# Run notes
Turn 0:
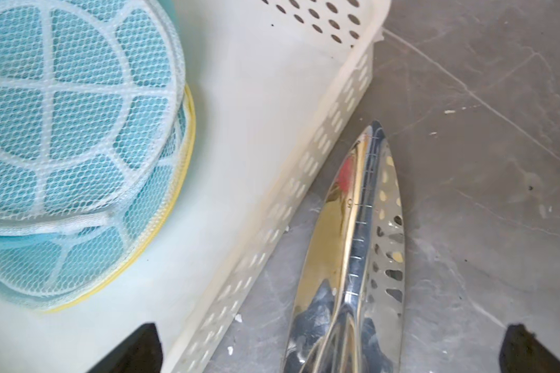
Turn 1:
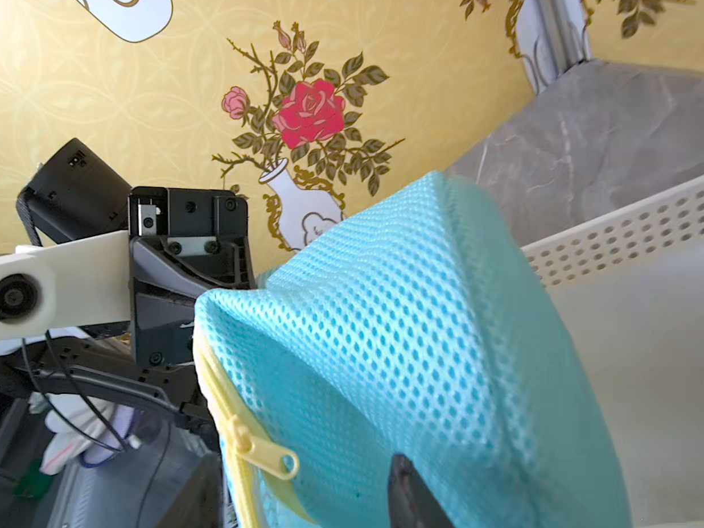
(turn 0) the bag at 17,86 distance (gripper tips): 0.241 metres
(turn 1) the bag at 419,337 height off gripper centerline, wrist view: up by 0.024 metres
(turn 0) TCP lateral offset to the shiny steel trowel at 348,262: right by 0.013 metres
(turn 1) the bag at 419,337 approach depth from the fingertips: 0.019 metres
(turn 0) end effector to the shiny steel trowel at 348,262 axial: 0.094 metres
